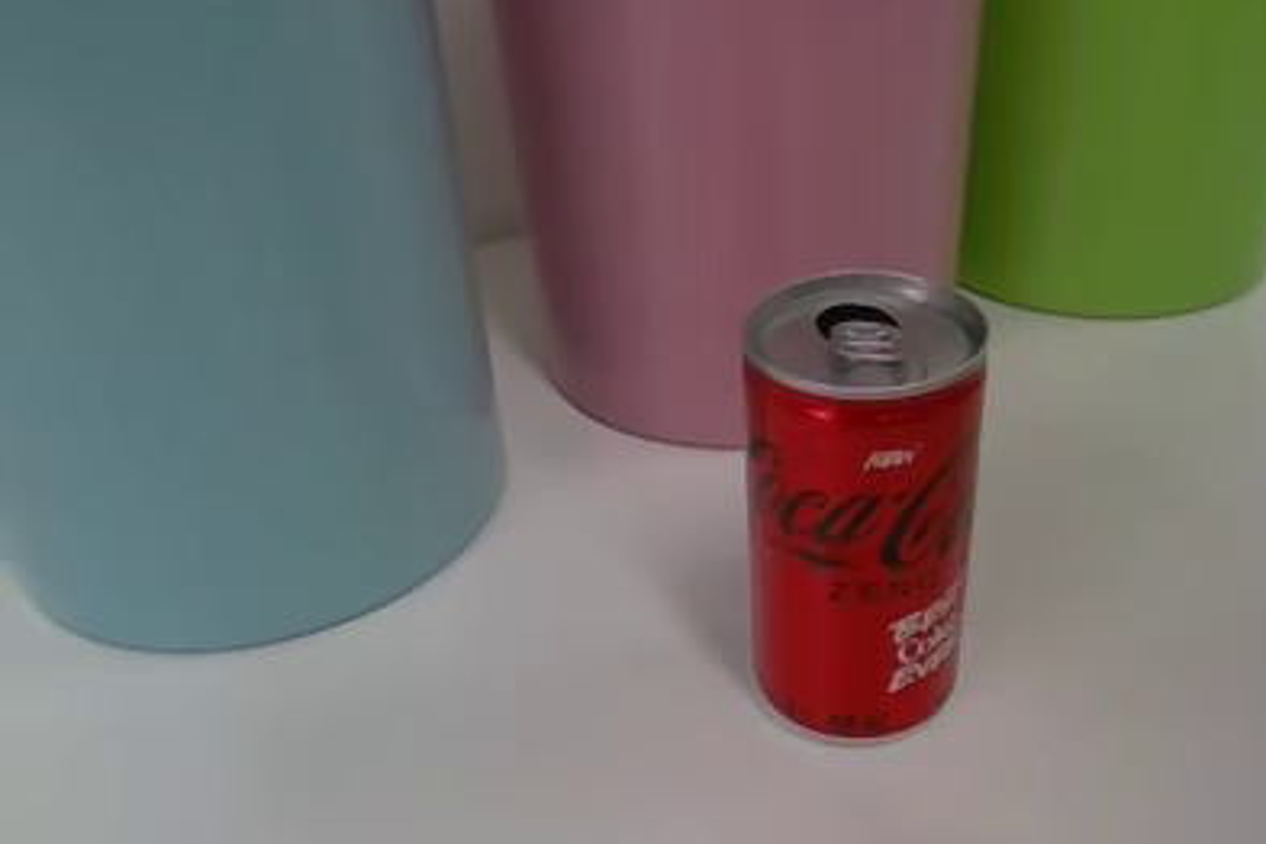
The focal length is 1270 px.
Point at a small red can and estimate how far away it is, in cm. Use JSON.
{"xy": [861, 426], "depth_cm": 25.2}
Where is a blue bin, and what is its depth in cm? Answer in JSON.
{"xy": [239, 320], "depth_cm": 28.8}
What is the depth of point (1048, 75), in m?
0.424
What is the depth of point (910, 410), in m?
0.251
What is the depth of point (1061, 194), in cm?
44.7
